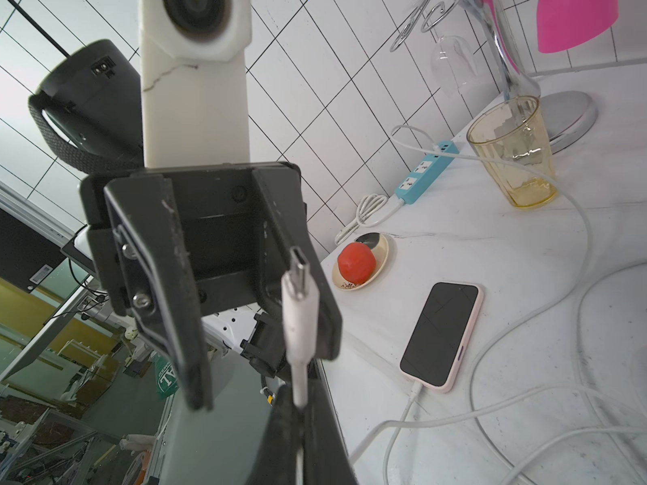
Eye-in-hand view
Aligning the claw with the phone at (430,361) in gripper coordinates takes 17.8 centimeters right and 21.5 centimeters down.
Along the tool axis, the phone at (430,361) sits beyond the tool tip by 20.5 centimeters.
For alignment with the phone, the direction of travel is right.
